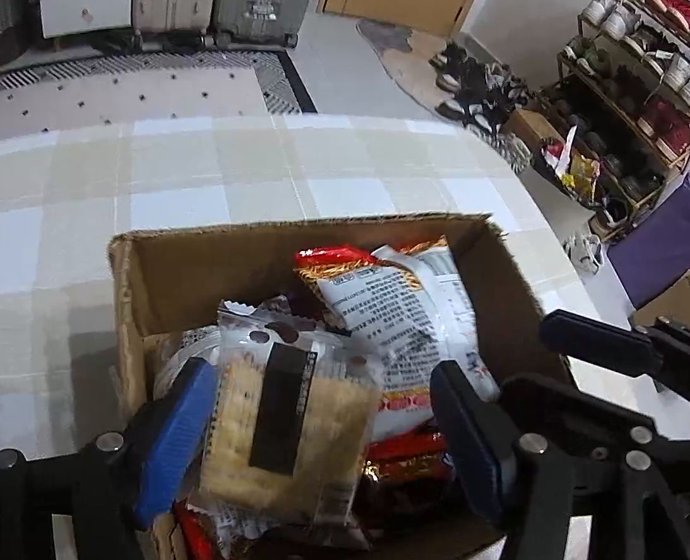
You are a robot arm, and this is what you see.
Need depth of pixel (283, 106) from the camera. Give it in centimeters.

roughly 112.6 cm

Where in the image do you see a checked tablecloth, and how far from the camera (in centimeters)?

(17, 258), 21.5 cm

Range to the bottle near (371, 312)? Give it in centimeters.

no bottle visible

